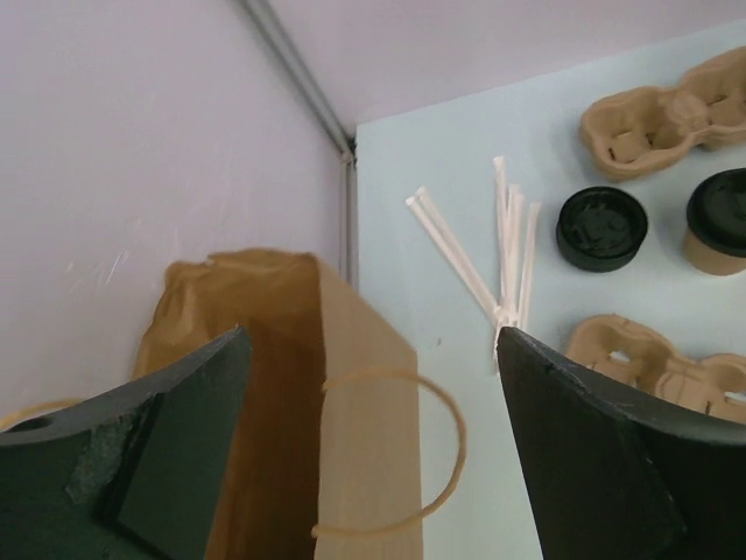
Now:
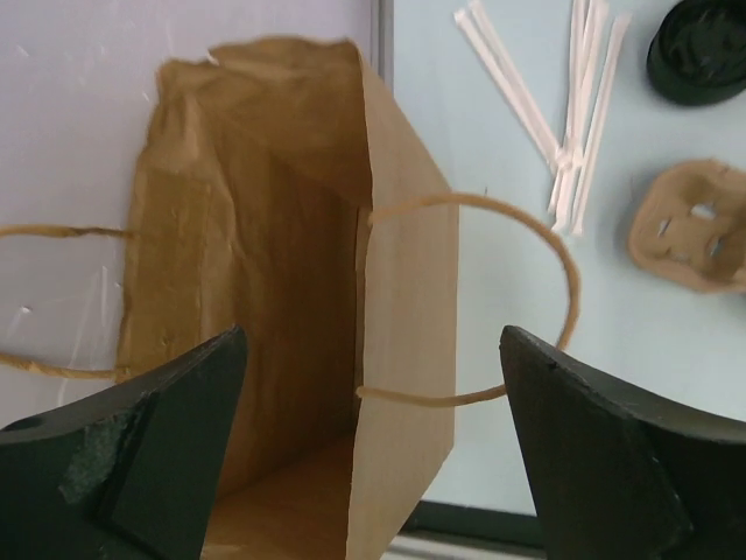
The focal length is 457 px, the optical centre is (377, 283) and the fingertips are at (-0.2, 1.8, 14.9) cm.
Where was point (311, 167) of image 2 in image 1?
[285, 326]
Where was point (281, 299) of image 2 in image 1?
[255, 446]
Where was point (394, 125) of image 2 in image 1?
[348, 307]
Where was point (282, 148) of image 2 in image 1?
[260, 315]
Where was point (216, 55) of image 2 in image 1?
[212, 258]
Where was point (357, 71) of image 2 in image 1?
[316, 271]
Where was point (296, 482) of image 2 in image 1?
out of view
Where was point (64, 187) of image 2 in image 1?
[84, 363]
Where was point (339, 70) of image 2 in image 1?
[304, 268]
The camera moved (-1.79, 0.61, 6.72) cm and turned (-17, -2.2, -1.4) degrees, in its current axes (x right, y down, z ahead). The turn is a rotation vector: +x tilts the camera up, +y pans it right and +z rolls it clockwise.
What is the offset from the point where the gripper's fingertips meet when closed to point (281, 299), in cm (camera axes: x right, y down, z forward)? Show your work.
In image 1: (255, 446)
Lens distortion: small
Corrected for the turn = (255, 446) rotated by (17, 2.2, 1.4) degrees = (278, 301)
Parallax in x = 278 - 281 = -3 px, too small to triangulate
Depth ≈ 36.3 cm
Right of the camera = (x - centre x) * depth / focal length = (281 - 377) * 36.3 / 457 = -7.6 cm
Down from the camera = (y - centre y) * depth / focal length = (299 - 283) * 36.3 / 457 = 1.3 cm
Offset = (right, down, depth) - fingertips = (-7.6, 1.3, 36.3) - (-0.2, 1.8, 14.9) = (-7.4, -0.5, 21.4) cm
If I closed now, would that point be between the fingertips? no
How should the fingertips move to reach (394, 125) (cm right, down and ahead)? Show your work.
In image 1: (348, 307)
Lens distortion: small
Corrected for the turn = (348, 307) rotated by (17, 2.2, 1.4) degrees = (366, 169)
Parallax in y = 169 - 125 = 44 px
Pixels from centre = 169 - 283 = -114 px
Depth = (focal length * move down - pixels from centre * move ahead) / parallax = (457 * 0.61 - (-114) * 6.72) / 44 = (278.77 - (-766.08)) / 44 = 1044.85 / 44 = 23.7 cm
Right of the camera = (x - centre x) * depth / focal length = (394 - 377) * 23.7 / 457 = 0.9 cm
Down from the camera = (y - centre y) * depth / focal length = (125 - 283) * 23.7 / 457 = -8.2 cm
Offset = (right, down, depth) - fingertips = (0.9, -8.2, 23.7) - (-0.2, 1.8, 14.9) = (1.1, -10.0, 8.8) cm
If I closed now, would that point be between the fingertips? no
